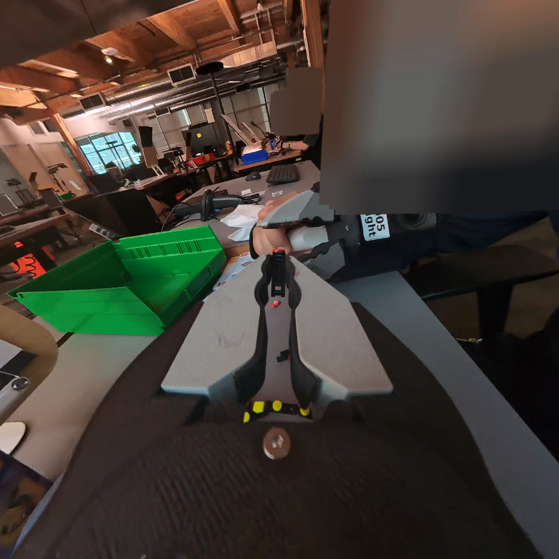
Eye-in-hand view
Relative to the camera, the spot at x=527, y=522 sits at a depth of 13.6 centimeters.
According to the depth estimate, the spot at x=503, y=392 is 30.8 centimeters from the camera.
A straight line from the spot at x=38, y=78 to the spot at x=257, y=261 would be 750.8 centimeters long.
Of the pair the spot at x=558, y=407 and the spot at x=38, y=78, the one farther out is the spot at x=38, y=78.
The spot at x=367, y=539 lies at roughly 3.8 centimeters from the camera.
